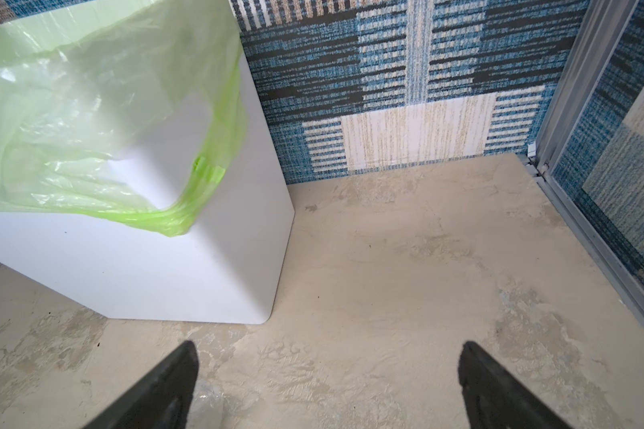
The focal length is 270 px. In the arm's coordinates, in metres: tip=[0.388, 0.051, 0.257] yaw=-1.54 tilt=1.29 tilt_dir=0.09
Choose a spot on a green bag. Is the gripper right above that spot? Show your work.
Green bag: pixel (64, 82)
Going straight down, the gripper lands: below the picture
Offset right in the picture ≈ -0.115 m
Offset up in the picture ≈ 0.102 m
Picture right, in the arm's axes = (cos(yaw), sin(yaw)) = (cos(-1.54), sin(-1.54)) = (0.031, -1.000)
Picture up, in the arm's axes = (-sin(yaw), cos(yaw)) = (1.000, 0.031)
Move = offset right × picture right + offset up × picture up = -0.115 × (0.031, -1.000) + 0.102 × (1.000, 0.031) = (0.098, 0.118) m
Target = tip + move = (0.388, 0.051) + (0.098, 0.118) = (0.486, 0.169) m
Length of the move = √(0.098² + 0.118²) = 0.153 m
Lined up (within 0.02 m)? 0.153 ≥ 0.02, so no
